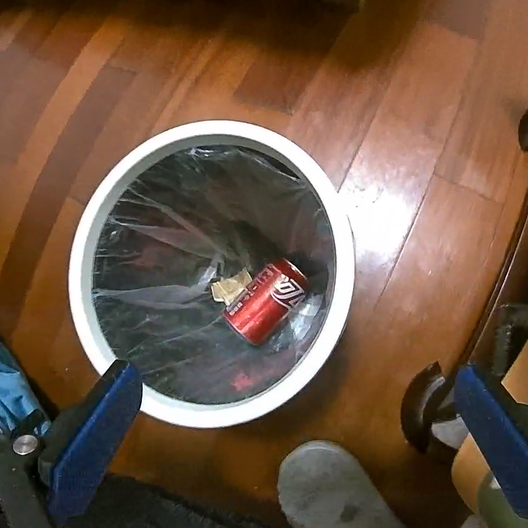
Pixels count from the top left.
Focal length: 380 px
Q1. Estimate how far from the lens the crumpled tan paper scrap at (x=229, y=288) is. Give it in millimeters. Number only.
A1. 518

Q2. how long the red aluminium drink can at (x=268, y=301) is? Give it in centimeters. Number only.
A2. 10.9

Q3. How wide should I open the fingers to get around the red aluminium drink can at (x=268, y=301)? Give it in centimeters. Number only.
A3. 6.4

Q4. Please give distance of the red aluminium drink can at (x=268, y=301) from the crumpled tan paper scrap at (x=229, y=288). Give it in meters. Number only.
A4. 0.081

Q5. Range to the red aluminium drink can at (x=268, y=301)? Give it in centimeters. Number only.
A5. 46.3

